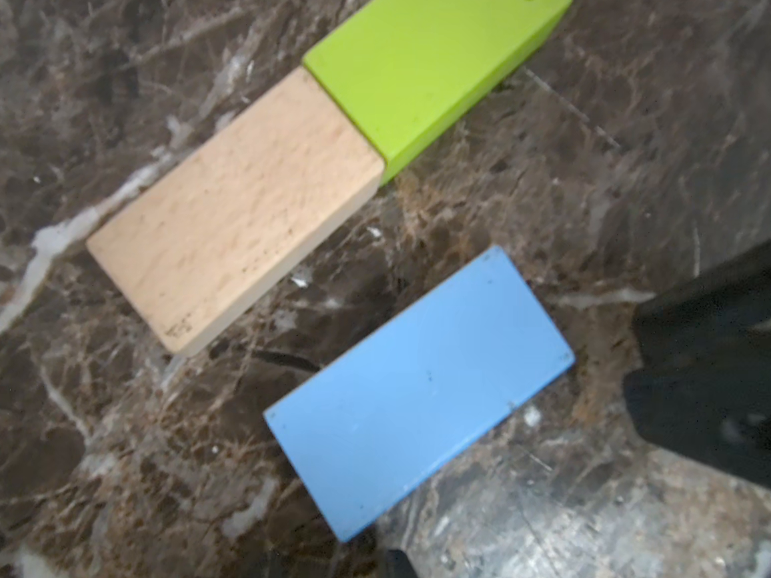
### Determine the length of the blue block seen at (401,403). Report lengths in mm. No need to be exact.
That's around 60 mm.

### Let me know the depth of the green block seen at (463,17). Report lengths in mm. No need to be exact.
The camera is 102 mm from the green block seen at (463,17).

### What is the distance between the green block seen at (463,17) and the bare wood block seen at (236,215), measured point to point? Report lengths in mm. No need to be exact.
68 mm or so.

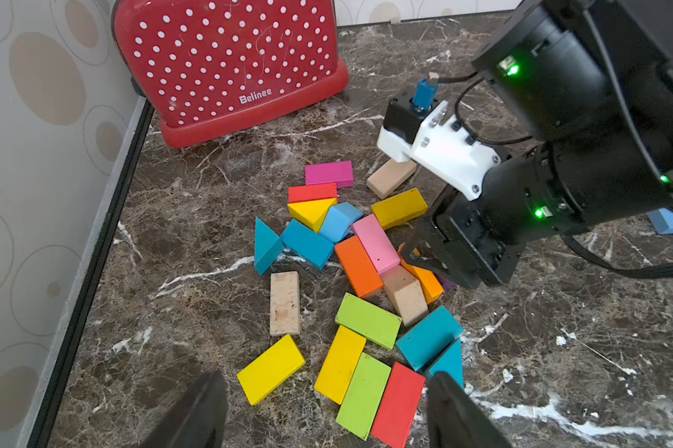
### Let me know the depth of the yellow brick seen at (267,371). Report lengths in mm. No need to be exact.
The camera is 302 mm from the yellow brick seen at (267,371).

### What is the distance between the orange brick seen at (365,279) and the lime-green brick seen at (359,409), measured point to point? Report lengths in mm. No need to be exact.
111 mm or so.

